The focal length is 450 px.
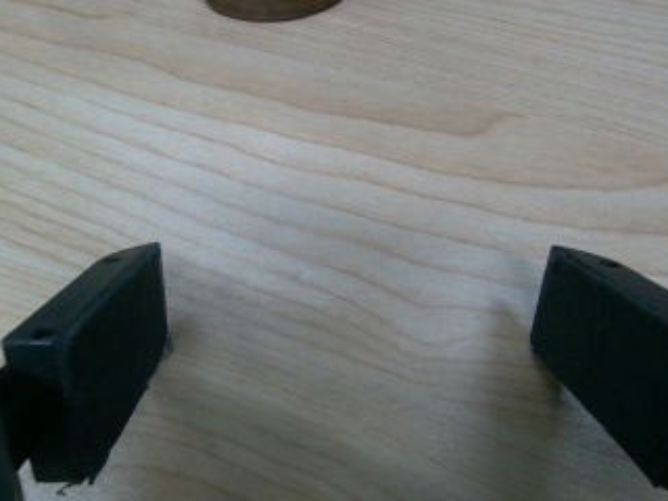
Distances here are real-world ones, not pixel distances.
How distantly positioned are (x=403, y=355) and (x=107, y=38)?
0.135 meters

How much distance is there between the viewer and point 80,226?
0.111m

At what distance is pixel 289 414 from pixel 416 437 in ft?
0.086

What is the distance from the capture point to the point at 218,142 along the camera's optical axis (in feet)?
0.409

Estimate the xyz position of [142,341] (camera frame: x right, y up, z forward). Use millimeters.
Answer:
(-34, -16, 79)

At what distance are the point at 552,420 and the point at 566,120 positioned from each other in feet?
0.279

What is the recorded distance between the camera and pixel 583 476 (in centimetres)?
9.2

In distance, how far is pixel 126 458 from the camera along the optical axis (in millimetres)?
88

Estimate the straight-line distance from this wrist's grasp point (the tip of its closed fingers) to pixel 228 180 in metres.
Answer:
0.040

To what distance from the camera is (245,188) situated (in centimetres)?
11.8

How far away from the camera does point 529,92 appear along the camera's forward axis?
0.455 feet

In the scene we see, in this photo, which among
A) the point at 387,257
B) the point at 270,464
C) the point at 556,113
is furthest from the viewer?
the point at 556,113

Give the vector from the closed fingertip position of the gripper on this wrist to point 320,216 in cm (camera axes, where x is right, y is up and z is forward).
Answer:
(-0.5, 1.7, 0.3)

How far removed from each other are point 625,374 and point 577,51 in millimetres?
117

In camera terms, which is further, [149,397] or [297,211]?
[297,211]

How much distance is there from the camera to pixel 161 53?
14.0 cm

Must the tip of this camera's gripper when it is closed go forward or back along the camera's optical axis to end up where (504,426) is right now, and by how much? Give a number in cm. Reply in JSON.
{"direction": "back", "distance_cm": 1.7}

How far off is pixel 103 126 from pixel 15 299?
0.054 metres

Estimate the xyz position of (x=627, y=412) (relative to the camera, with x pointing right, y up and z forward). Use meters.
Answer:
(0.044, -0.024, 0.071)

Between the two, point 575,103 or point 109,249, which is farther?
point 575,103

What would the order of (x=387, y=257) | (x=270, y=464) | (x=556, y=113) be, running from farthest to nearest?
(x=556, y=113)
(x=387, y=257)
(x=270, y=464)

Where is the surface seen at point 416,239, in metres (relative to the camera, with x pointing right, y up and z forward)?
(0.020, 0.003, 0.114)

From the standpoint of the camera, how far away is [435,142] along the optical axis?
12.8 cm

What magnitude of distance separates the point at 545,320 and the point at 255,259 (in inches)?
2.50

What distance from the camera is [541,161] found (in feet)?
0.416

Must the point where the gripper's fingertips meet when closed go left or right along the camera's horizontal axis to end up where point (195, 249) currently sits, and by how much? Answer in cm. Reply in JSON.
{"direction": "left", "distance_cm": 3.5}

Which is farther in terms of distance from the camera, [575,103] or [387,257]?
[575,103]
